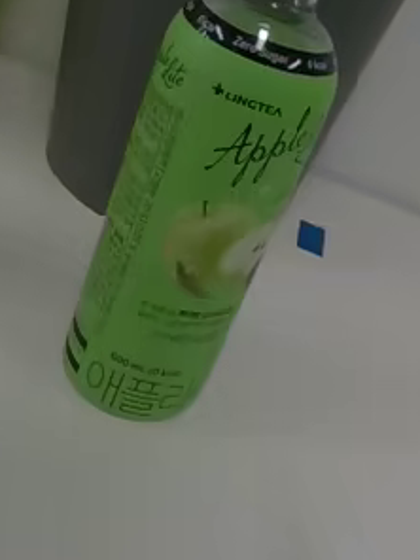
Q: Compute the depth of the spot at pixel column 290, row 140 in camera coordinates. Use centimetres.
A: 24.2 cm.
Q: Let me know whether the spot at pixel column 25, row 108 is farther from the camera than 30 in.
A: No.
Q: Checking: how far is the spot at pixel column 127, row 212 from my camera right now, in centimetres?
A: 26.7 cm.
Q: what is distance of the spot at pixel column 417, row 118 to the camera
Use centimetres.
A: 54.4 cm.
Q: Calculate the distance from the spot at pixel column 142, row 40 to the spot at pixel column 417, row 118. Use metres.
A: 0.261 m.
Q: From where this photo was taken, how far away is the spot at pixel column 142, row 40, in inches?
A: 14.4 in.
